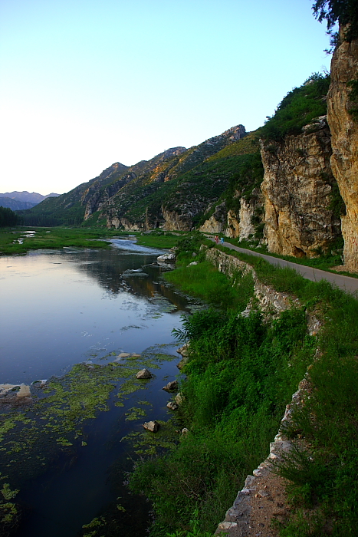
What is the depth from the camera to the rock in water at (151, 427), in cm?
757.4
